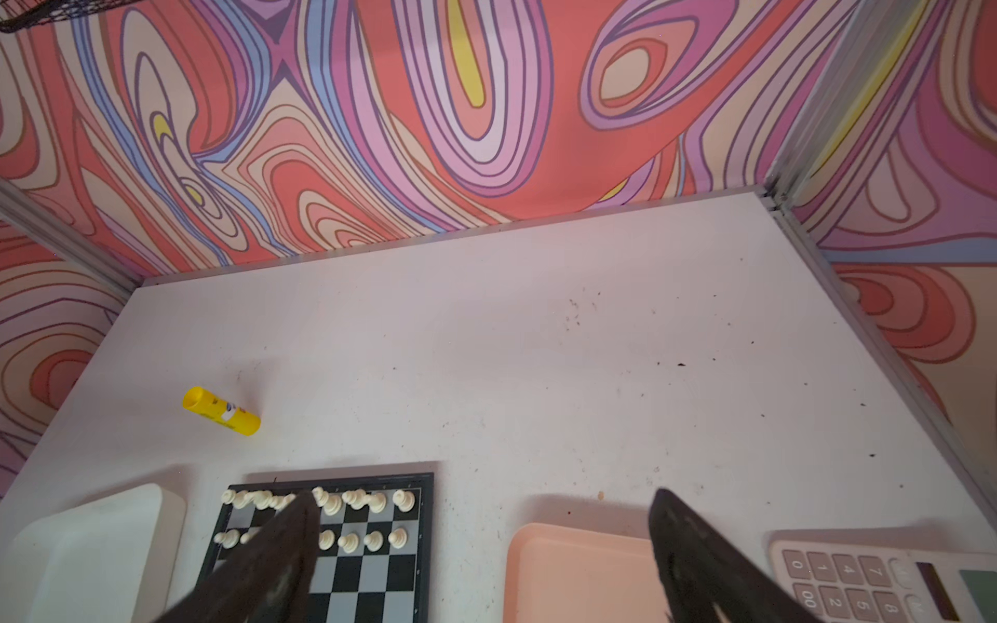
Input: Which way to the pink tray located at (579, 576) from the tool tip, left or right?
Output: Right.
Input: What's the left-right separation from the fingertips to the board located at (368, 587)?
Output: 4.1in left.
Input: wrist camera vertical offset from the tool axis to the board
Output: 11.1in down.
Input: Tell me the up/down offset of the pink tray relative to the end effector's line of sight in the wrist image.
Output: 10.4in down.
